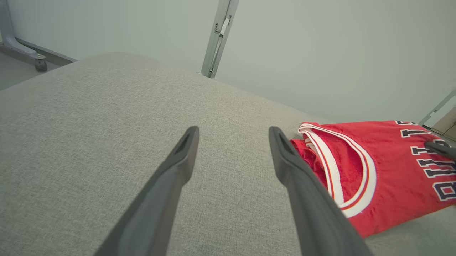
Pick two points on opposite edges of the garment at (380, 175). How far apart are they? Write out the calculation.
Real size ≈ 14.6 cm
Edge pixels: (361, 122), (399, 223)
Size in pixels = √((399 − 361)² + (223 − 122)²) = 108 px
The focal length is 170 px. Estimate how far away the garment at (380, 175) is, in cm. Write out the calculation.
Distance = focal length × real size / size in pixels = 170 × 14.6 / 108 = 23.0 cm
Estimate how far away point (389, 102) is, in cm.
68.8
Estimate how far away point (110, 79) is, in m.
0.296
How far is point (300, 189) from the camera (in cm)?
6.5
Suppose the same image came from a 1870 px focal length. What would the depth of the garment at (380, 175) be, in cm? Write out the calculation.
Distance = focal length × real size / size in pixels = 1870 × 14.6 / 108 = 252.8 cm
